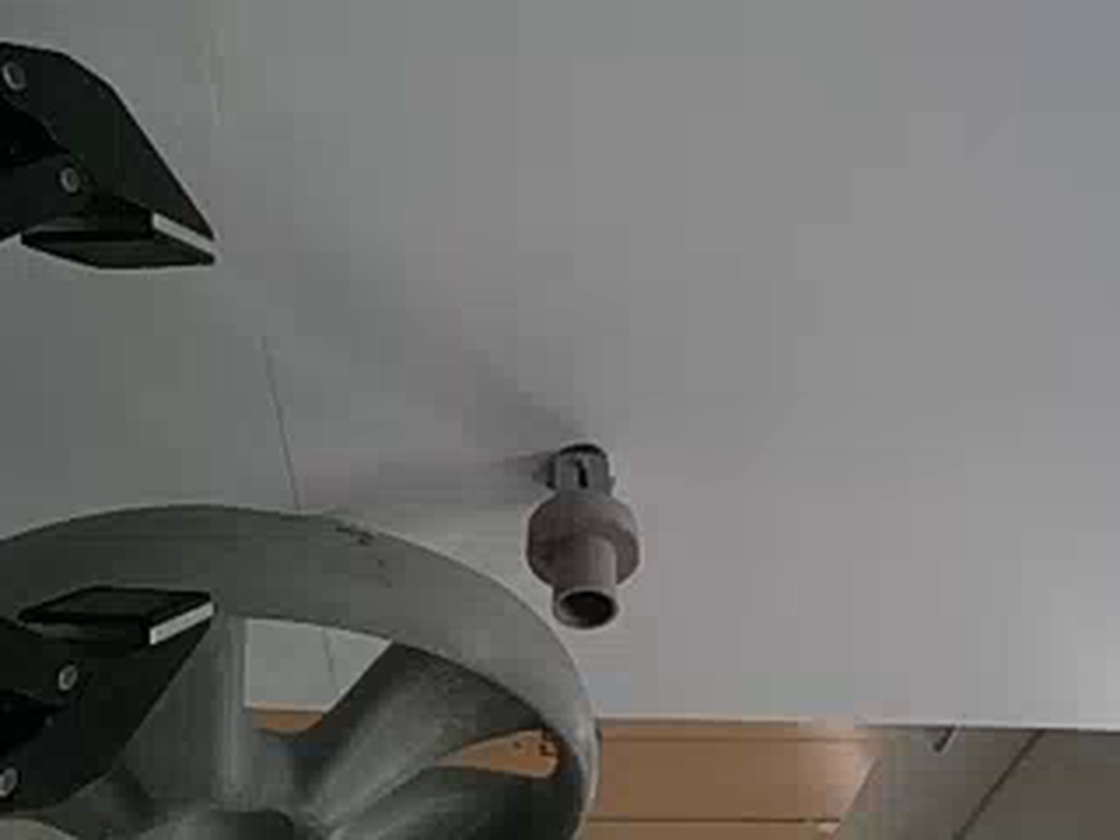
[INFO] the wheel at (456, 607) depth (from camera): 0.246 meters
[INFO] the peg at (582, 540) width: 0.066 meters
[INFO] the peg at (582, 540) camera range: 0.436 meters
